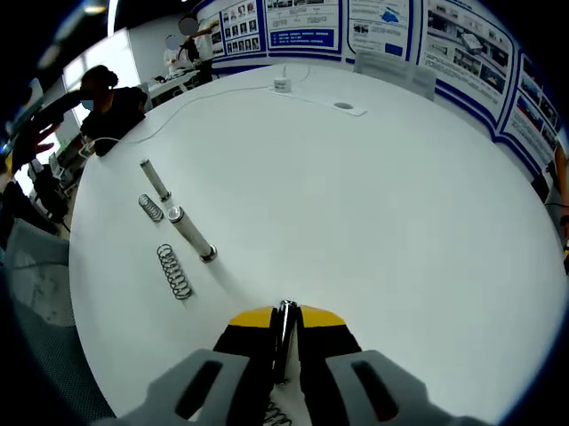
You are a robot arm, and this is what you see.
how far between the spot at 188,76 and the short silver metal pin at 285,312
Tell me briefly.
Answer:
231.9 cm
how far between the spot at 135,194 and the spot at 140,161
Tell me briefly.
Answer:
11.1 cm
how far between the spot at 353,241 and the spot at 398,97
Tell me briefly.
Answer:
60.1 cm
